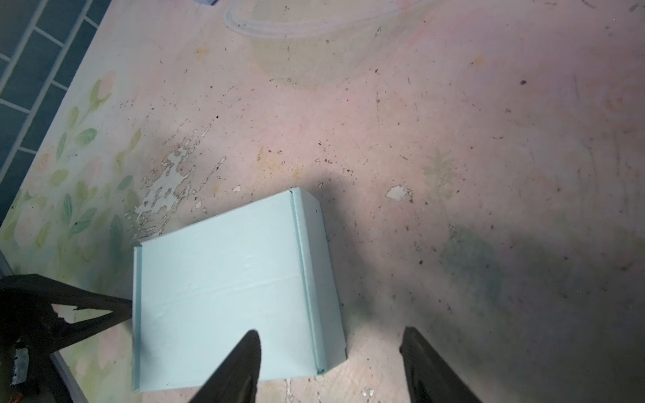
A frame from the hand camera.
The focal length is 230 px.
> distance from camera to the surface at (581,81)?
around 142 millimeters
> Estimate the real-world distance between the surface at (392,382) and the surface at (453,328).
around 51 millimeters
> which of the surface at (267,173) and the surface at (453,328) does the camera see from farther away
the surface at (267,173)
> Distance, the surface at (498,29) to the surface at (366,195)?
around 145 millimeters
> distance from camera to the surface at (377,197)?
around 171 millimeters
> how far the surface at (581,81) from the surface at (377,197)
around 141 millimeters
